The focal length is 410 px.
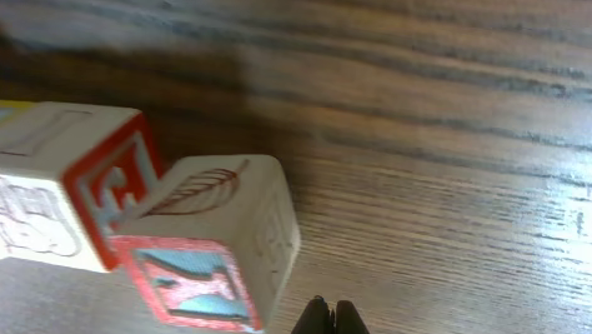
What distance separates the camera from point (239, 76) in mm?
92

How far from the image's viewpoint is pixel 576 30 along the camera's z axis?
0.218ft

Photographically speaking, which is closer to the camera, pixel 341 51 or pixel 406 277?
pixel 341 51

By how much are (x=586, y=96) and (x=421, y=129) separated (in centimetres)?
3.1

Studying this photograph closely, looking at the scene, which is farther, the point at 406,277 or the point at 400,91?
the point at 406,277

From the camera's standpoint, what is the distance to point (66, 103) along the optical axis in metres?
0.109

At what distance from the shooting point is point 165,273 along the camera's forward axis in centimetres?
8.9

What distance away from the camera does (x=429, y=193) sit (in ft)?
0.308

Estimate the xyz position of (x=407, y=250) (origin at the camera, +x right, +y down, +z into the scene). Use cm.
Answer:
(3.0, 2.2, 10.6)

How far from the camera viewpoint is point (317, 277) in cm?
12.3

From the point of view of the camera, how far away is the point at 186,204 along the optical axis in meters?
0.090

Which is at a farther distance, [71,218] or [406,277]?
[406,277]

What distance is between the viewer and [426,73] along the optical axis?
3.09 inches

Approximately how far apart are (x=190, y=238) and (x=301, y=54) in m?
0.043

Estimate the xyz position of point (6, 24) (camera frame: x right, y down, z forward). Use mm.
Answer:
(-69, -34, 103)

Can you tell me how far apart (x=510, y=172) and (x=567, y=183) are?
0.040ft

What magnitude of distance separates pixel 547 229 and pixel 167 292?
0.291 feet

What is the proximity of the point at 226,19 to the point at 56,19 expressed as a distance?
43mm

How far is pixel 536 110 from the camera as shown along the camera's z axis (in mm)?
76

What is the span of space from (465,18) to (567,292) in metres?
0.076

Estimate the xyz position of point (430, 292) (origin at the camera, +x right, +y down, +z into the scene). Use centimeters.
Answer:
(3.9, 3.6, 11.3)
